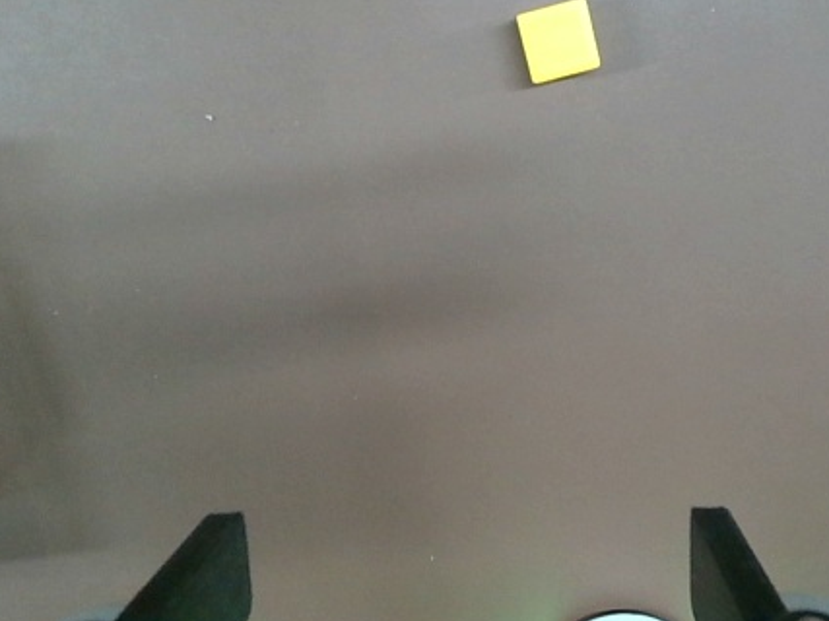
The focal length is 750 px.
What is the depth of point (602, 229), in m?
0.609
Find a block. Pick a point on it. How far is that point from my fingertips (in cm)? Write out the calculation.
Where the fingertips would meet: pixel (469, 521), depth ≈ 16.4 cm
Block: pixel (560, 39), depth ≈ 52.9 cm
Ahead = object depth - fingertip depth = 52.9 - 16.4 = 36.5 cm
Right of the fingertips ≈ 3.9 cm
Down from the fingertips ≈ -20.6 cm
Straight-line distance = sqrt(ahead^2 + right^2 + down^2) = sqrt(36.5^2 + 3.9^2 + (-20.6)^2) = 42.1 cm
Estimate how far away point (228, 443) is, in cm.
67.5
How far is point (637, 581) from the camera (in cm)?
69.9
